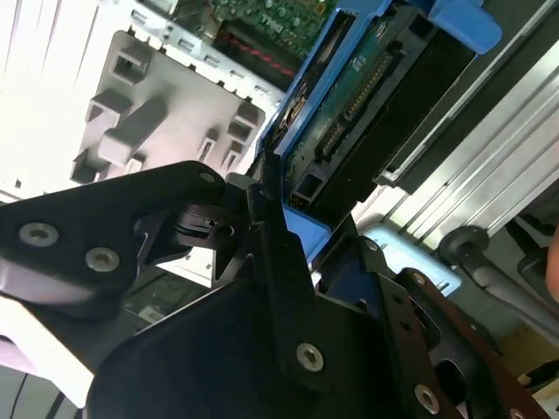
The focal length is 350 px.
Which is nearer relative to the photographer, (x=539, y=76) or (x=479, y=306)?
(x=539, y=76)

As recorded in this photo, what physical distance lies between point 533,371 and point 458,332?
2259 mm

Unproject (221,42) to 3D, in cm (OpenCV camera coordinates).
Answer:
(-4.6, -13.3, 27.8)

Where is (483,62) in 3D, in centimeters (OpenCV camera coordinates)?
(17.0, -12.0, 28.3)

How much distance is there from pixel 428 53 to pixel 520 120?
474mm

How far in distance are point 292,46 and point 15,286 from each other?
0.406m

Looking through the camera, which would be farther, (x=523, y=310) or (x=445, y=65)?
(x=523, y=310)

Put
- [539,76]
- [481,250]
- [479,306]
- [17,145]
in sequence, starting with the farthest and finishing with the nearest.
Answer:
1. [479,306]
2. [481,250]
3. [17,145]
4. [539,76]

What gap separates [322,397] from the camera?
0.213 feet

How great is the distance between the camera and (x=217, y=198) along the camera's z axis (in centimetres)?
11.2

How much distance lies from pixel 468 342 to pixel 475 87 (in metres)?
0.254

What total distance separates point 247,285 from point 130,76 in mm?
398

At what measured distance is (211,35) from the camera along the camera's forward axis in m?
0.301

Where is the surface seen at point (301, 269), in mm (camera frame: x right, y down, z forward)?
(6, 16, 89)

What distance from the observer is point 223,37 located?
0.279 metres

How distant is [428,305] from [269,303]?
0.212 ft

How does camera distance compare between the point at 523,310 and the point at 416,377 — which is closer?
the point at 416,377

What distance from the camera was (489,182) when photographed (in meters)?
0.526

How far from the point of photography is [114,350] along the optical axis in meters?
0.060

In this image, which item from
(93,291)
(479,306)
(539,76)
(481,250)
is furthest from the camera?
(479,306)

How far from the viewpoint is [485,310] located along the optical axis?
1841 mm

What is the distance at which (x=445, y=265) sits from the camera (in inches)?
22.95

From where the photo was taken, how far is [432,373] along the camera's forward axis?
0.079 m
